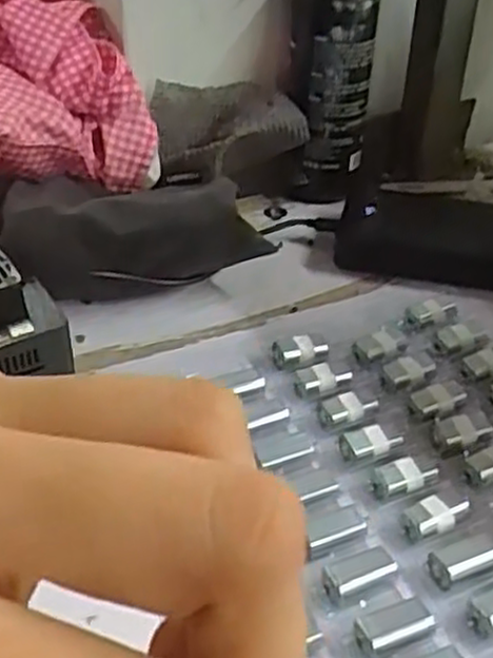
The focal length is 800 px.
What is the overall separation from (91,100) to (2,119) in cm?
5.7

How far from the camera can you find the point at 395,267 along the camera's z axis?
1.644ft

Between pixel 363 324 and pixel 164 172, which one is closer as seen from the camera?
pixel 363 324

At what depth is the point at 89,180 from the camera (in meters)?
0.503

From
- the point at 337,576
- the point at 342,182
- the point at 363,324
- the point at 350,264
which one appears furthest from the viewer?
the point at 342,182

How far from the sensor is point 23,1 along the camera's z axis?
47.6 centimetres

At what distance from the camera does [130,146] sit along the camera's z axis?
496 mm

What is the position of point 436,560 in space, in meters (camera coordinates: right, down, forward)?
(0.077, 0.093, 0.330)

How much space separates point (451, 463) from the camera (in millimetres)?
371

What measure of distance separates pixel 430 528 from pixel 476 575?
0.026m

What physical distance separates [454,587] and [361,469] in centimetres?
6.7

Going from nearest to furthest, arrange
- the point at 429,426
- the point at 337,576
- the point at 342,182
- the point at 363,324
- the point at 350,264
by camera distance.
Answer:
the point at 337,576, the point at 429,426, the point at 363,324, the point at 350,264, the point at 342,182

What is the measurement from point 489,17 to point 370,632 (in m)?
0.498

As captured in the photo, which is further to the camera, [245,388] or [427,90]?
[427,90]

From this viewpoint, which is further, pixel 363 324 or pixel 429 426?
pixel 363 324

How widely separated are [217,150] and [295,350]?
0.527 feet

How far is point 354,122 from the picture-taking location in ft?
1.770

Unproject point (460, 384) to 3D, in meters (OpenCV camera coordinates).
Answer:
(0.109, 0.028, 0.412)

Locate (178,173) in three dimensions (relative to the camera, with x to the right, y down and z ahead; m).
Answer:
(-0.045, -0.103, 0.525)

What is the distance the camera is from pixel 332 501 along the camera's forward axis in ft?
1.157

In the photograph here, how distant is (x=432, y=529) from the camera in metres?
0.341

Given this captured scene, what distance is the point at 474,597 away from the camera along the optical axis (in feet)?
1.040

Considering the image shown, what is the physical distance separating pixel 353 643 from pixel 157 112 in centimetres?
35.3
